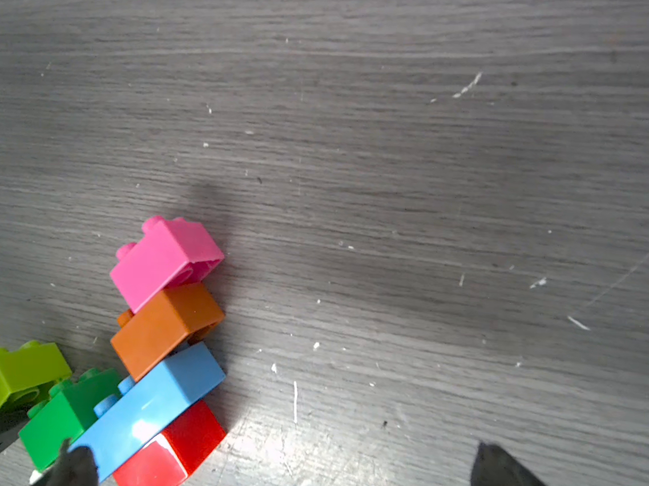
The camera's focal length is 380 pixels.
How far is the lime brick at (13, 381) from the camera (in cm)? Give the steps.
Physical size ≈ 2.4 cm
Opposite edges: (3, 348), (19, 401)
Size in pixels = √((19 - 3)² + (401 - 348)²) = 55 px
Distance = focal length × physical size / size in pixels = 380 × 2.4 / 55 = 16.6 cm
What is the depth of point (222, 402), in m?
0.173
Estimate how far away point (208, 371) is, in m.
0.163
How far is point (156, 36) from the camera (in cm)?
18.1
